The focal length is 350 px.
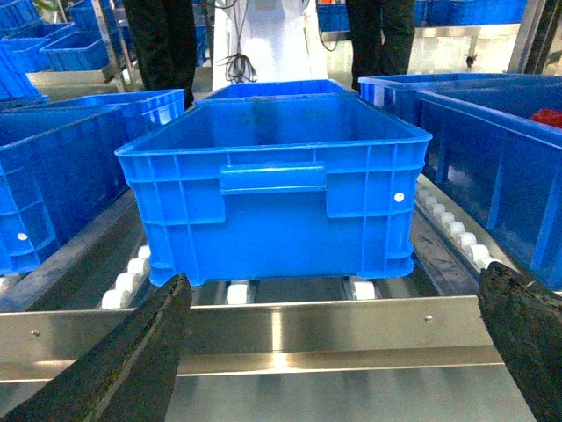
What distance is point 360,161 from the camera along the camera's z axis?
0.344 m

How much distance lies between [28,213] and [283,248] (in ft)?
1.102

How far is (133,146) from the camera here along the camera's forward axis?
37.3 cm

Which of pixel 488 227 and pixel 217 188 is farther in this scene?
pixel 488 227

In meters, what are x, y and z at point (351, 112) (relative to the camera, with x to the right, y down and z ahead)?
(0.133, -0.215, 0.715)

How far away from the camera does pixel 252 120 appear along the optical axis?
0.745m

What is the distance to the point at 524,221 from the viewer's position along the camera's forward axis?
1.415 ft

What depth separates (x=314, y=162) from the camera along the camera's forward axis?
1.113 ft

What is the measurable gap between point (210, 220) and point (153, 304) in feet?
0.940

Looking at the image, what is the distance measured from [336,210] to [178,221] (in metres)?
0.167

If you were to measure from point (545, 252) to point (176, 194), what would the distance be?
415mm

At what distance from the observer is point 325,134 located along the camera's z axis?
2.494 feet

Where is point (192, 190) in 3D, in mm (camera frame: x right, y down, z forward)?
(-95, -28, 357)

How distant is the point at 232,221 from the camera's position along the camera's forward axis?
371mm

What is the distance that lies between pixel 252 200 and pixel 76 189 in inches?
14.29

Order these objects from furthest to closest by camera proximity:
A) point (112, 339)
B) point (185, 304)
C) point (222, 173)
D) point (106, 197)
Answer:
1. point (106, 197)
2. point (222, 173)
3. point (185, 304)
4. point (112, 339)

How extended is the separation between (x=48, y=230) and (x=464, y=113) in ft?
2.070

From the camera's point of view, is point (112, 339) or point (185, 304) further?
point (185, 304)

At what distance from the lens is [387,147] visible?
1.108 ft

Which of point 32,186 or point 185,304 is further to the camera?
point 32,186

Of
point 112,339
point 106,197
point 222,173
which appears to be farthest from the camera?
point 106,197

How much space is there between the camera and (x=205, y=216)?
1.211ft

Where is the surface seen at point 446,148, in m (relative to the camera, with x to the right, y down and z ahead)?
(0.295, -0.129, 0.644)
